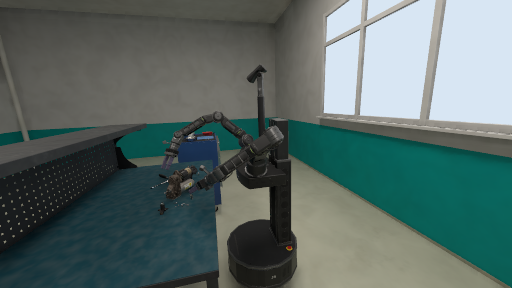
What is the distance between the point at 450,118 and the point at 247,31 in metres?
5.076

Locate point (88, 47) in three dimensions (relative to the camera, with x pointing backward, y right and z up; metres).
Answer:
(-4.592, -3.998, 2.303)

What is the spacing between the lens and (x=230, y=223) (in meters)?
2.286

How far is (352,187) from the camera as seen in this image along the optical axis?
2.891 m

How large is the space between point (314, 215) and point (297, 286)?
1.020 metres

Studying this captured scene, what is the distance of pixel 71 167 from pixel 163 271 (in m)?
1.082

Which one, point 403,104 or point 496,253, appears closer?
point 496,253

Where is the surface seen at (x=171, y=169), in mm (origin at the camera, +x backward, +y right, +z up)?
(-1821, -800, -241)

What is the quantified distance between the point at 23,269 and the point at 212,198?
31.08 inches

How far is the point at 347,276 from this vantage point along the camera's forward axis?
5.057 feet

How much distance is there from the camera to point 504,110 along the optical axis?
1335mm

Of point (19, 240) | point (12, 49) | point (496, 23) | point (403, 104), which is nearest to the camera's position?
point (19, 240)

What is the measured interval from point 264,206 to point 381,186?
1.497 meters

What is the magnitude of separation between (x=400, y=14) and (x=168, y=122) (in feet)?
17.026

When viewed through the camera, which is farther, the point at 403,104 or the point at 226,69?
the point at 226,69

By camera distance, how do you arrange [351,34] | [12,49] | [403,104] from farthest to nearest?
[12,49], [351,34], [403,104]

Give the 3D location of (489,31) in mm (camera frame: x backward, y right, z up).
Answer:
(-1375, 1668, 804)

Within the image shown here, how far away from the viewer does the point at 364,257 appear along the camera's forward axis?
172.1 cm

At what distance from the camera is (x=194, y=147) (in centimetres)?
227.0

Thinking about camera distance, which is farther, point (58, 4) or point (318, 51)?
point (58, 4)

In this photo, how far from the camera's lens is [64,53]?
450.9cm

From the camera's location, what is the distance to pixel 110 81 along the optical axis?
4.824m

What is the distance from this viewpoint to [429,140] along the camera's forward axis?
181.5 cm
